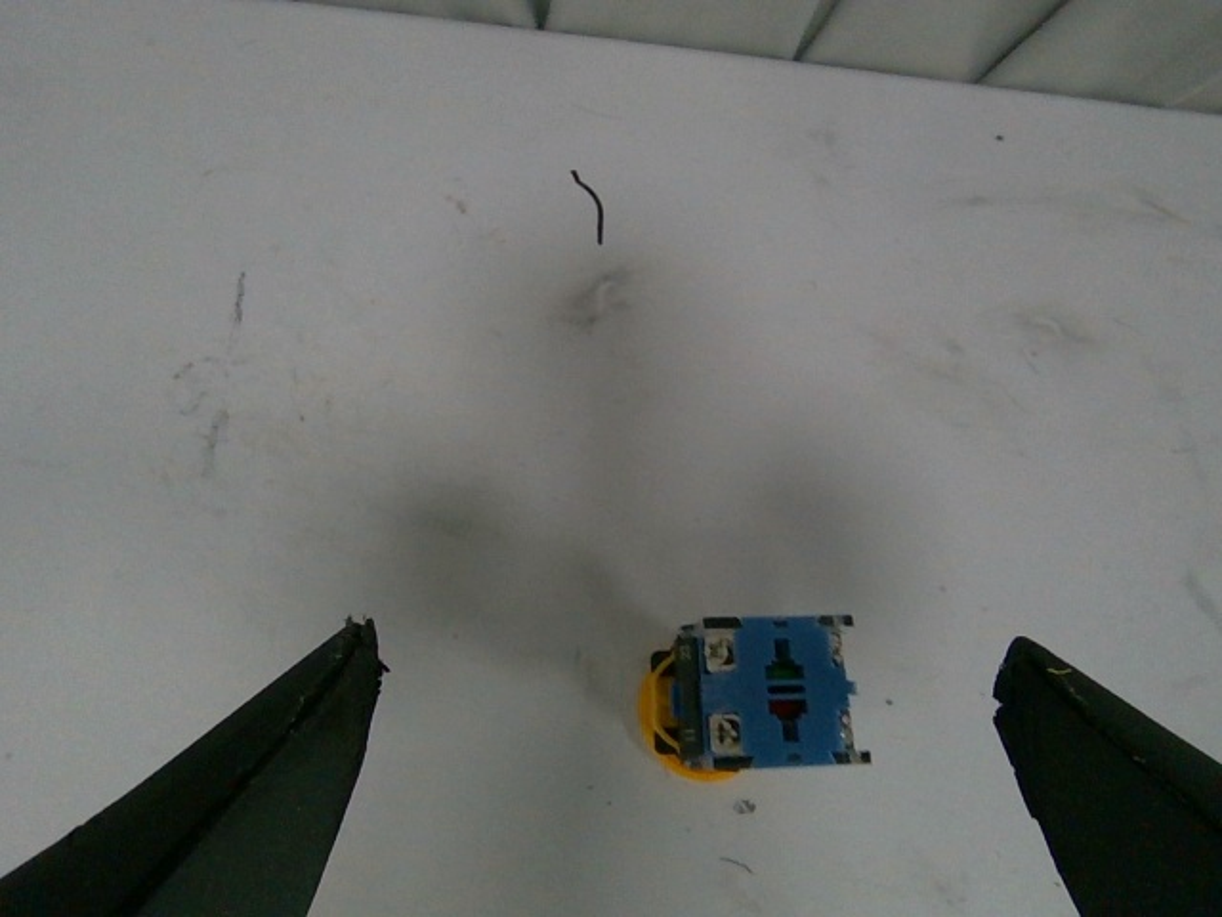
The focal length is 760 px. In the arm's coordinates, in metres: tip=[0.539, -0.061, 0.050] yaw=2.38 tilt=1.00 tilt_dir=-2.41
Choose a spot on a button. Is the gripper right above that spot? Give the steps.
Button: at (764, 692)
Spot straight below the gripper: (581, 745)
Gap right in the picture ≈ 0.029 m
Gap up in the picture ≈ 0.001 m
Picture right, in the arm's axes = (cos(yaw), sin(yaw)) = (cos(2.38), sin(2.38)) = (-0.724, 0.690)
Picture up, in the arm's axes = (-sin(yaw), cos(yaw)) = (-0.690, -0.724)
Move = gap right * picture right + gap up * picture up = 0.029 * (-0.724, 0.690) + 0.001 * (-0.690, -0.724) = (-0.022, 0.019) m
New position = tip + move = (0.539, -0.061) + (-0.022, 0.019) = (0.517, -0.042) m
Distance to move = sqrt((-0.022)^2 + 0.019^2) = 0.029 m
Lined up (within 0.02 m)? 0.029 >= 0.02, so no
